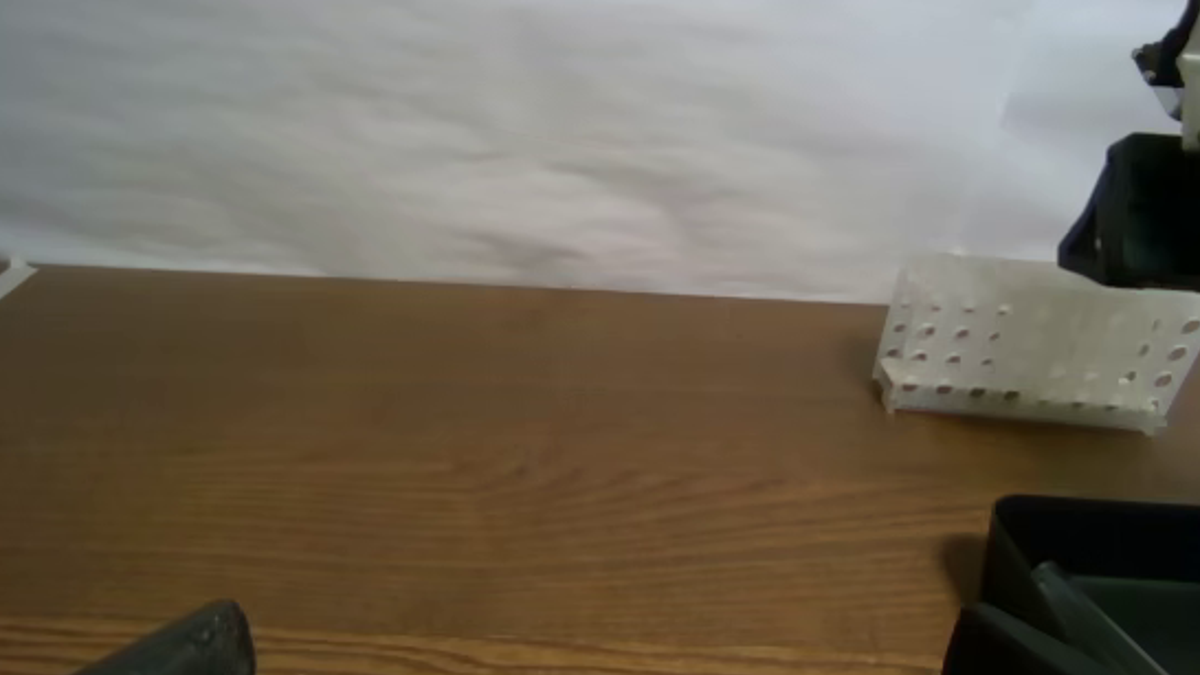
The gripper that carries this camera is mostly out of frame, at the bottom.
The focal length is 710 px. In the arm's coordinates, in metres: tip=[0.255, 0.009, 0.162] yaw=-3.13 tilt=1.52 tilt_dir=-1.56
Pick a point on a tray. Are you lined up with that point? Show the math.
Tray: at (1159, 561)
Spot straight below the gripper: below the image
Gap right in the image ≈ 0.270 m
Gap up in the image ≈ 0.192 m
Image right, in the arm's axes = (cos(yaw), sin(yaw)) = (cos(-3.13), sin(-3.13)) = (-1.000, -0.012)
Image up, in the arm's axes = (-sin(yaw), cos(yaw)) = (0.012, -1.000)
Move = gap right × image right + gap up × image up = 0.270 × (-1.000, -0.012) + 0.192 × (0.012, -1.000) = (-0.268, -0.195) m
Target = tip + move = (0.255, 0.009) + (-0.268, -0.195) = (-0.013, -0.186) m
Length of the move = √((-0.268)² + (-0.195)²) = 0.331 m
Lined up (within 0.02 m)? 0.331 ≥ 0.02, so no
